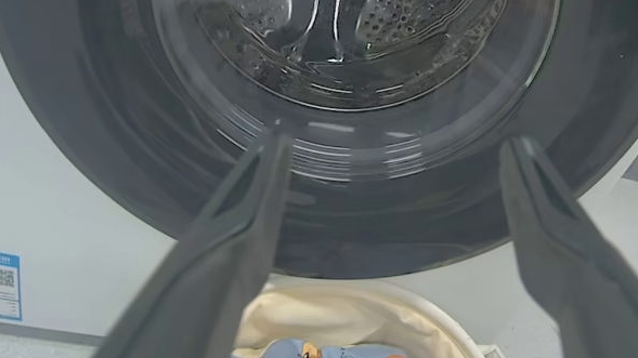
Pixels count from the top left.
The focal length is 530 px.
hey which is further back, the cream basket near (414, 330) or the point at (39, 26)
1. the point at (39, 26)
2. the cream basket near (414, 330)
2
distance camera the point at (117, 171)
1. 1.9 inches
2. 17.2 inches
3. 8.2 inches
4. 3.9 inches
2
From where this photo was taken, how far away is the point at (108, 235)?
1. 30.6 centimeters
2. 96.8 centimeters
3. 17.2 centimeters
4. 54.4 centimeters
4
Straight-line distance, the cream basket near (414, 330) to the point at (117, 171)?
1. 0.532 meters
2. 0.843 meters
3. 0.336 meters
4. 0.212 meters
3
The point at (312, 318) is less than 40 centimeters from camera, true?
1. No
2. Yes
1
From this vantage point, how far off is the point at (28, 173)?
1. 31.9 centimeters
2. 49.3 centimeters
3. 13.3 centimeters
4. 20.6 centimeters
2
